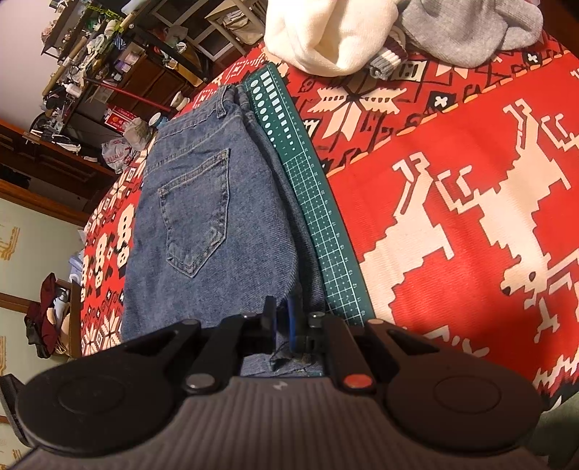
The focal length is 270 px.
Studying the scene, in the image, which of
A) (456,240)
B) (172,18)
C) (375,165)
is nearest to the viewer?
(456,240)

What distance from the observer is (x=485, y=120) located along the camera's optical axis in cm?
14.9

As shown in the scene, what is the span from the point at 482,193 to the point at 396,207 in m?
0.067

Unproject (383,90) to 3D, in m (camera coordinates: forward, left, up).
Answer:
(0.211, -0.096, 0.138)

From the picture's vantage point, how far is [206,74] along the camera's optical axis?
151.2cm

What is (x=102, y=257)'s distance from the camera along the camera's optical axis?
48.7 cm

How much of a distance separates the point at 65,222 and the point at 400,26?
2169mm

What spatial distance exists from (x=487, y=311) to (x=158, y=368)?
0.174 metres

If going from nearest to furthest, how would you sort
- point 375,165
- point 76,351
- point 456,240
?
1. point 456,240
2. point 375,165
3. point 76,351

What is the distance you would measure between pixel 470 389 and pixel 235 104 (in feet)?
1.086

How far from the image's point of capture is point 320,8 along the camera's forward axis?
0.165 metres

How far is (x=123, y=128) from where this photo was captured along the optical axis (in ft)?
5.830

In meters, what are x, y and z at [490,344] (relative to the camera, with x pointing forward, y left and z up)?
(0.118, -0.129, -0.065)

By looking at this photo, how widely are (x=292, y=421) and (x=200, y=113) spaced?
368 mm

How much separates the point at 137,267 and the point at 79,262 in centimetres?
140.5

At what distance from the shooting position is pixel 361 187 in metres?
0.202

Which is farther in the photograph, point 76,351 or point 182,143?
point 76,351

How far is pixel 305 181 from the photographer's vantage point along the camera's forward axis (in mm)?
230

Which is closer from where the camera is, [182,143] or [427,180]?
[427,180]

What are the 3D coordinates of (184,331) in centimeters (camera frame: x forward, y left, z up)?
(7.9, 3.1, -3.0)

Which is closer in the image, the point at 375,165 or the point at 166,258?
the point at 375,165

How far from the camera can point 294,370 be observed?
159 mm

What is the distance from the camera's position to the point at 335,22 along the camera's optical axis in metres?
0.176
